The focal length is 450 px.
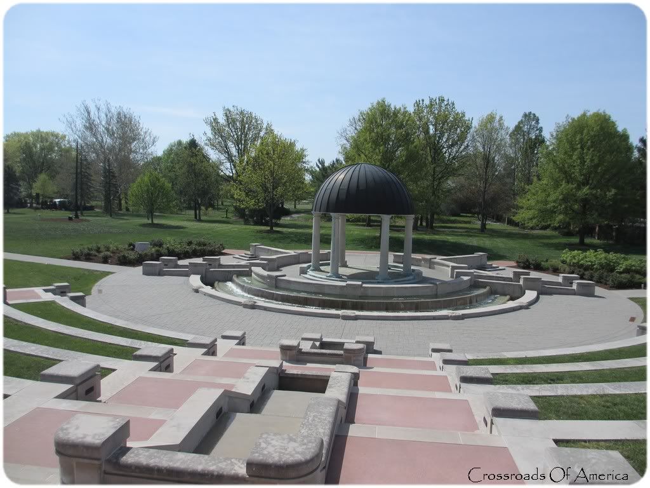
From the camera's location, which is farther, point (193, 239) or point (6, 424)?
point (193, 239)

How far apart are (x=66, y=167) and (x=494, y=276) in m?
66.3

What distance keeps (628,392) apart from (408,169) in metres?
35.0

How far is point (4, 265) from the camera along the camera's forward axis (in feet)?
83.7

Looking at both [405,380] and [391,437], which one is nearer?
[391,437]

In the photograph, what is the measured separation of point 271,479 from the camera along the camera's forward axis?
4602 millimetres

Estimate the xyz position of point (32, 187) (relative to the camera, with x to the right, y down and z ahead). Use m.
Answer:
(-47.10, -9.05, 73.12)

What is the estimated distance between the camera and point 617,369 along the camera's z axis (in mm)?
10766

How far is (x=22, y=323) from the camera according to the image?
42.5ft

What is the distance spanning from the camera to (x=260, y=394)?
27.7ft

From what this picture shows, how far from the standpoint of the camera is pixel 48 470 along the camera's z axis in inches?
214

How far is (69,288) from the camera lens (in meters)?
19.5

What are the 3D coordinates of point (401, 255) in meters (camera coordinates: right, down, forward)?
(5.18, 0.75, 30.73)

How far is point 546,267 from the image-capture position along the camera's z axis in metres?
31.4

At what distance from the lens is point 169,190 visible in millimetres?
55125

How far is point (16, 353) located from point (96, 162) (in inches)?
2625

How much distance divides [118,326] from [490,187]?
5915 cm

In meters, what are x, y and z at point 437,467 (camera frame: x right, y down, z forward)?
(1.41, 2.82, 5.71)

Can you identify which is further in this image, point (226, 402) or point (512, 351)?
point (512, 351)

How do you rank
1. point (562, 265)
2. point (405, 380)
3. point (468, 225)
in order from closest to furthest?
point (405, 380) → point (562, 265) → point (468, 225)

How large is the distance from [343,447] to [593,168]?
43895 millimetres

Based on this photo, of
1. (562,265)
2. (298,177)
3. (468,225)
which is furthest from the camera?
(468,225)

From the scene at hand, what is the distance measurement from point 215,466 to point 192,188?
6161 centimetres
